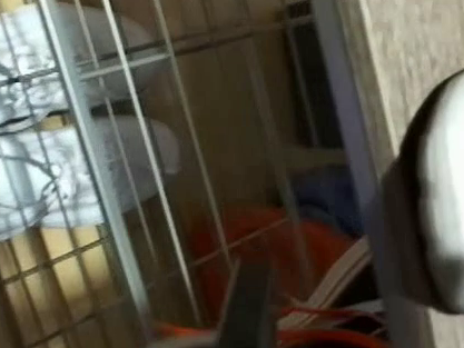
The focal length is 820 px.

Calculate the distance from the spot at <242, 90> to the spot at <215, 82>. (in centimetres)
approx 4.5 cm
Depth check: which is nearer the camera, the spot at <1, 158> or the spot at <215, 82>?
The spot at <1, 158> is closest.
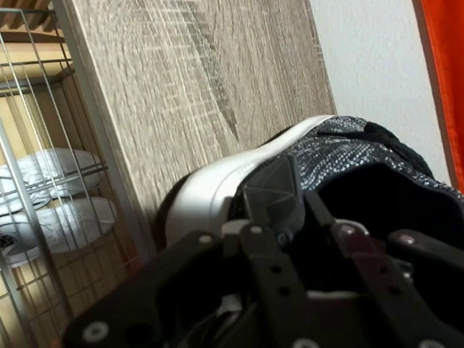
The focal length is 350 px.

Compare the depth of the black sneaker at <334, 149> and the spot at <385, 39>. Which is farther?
That's the spot at <385, 39>.
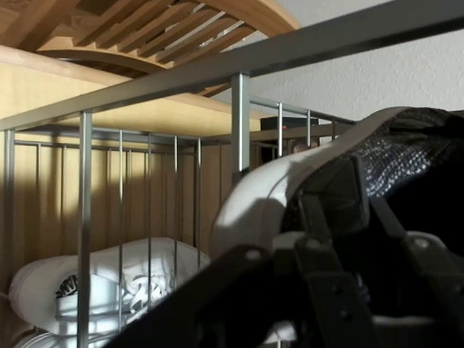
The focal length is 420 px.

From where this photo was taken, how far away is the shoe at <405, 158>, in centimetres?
Looks like 17.3 cm.
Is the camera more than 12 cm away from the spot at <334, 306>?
nope
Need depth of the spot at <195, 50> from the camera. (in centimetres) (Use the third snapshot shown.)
Looks like 91.4 cm.
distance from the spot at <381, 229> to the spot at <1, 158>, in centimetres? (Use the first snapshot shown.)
I get 52.4 cm.
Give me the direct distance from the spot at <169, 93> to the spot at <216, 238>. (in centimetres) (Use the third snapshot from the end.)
I'd say 18.9 cm.
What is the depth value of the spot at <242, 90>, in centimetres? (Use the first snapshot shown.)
Its depth is about 104.5 cm.
